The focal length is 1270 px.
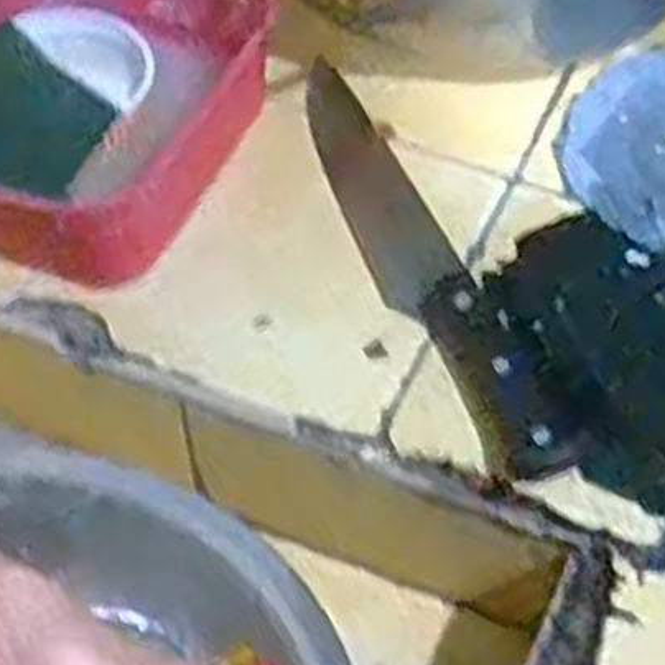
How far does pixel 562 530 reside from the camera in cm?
57.1

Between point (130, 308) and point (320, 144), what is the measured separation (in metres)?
0.144

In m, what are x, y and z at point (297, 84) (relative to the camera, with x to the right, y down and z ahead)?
(-0.020, -0.140, 0.731)

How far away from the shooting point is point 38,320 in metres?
0.640

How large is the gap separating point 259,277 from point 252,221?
0.033 metres

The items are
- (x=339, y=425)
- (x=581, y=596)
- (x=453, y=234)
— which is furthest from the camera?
(x=453, y=234)

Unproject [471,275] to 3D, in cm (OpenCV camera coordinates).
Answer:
(7.1, -2.9, 64.8)

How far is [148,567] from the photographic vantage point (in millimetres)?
585

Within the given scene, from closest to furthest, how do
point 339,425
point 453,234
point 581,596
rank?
point 581,596
point 339,425
point 453,234

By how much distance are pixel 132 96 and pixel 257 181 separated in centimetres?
7.8

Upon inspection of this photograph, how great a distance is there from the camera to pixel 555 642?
21.20 inches

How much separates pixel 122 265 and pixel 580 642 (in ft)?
0.962

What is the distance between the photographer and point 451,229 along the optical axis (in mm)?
668

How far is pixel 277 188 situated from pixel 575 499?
0.761 ft

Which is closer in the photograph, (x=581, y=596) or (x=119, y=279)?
(x=581, y=596)

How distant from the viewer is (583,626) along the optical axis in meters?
0.541

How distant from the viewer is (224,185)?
0.681 metres

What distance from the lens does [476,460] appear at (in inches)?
23.16

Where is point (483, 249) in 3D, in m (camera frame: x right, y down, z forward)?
(0.079, -0.043, 0.663)

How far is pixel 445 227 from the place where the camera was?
670 millimetres

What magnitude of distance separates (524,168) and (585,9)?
0.096m

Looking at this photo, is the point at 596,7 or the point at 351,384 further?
the point at 596,7

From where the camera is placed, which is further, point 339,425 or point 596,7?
point 596,7
